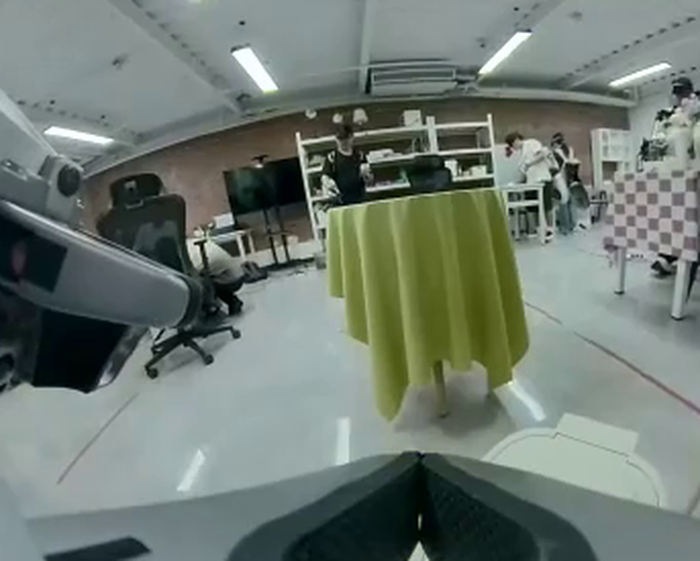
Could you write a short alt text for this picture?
A robot's wrist view of a bright workshop with a cloth-draped table in the middle and people working in the background.
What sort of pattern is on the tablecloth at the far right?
A checkered pattern
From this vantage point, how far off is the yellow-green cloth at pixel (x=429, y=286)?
0.83 meters.
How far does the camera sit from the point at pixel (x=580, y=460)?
0.26 meters.
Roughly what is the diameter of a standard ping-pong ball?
About 40 millimetres
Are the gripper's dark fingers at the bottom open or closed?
The gripper looks closed, with its fingertips meeting.
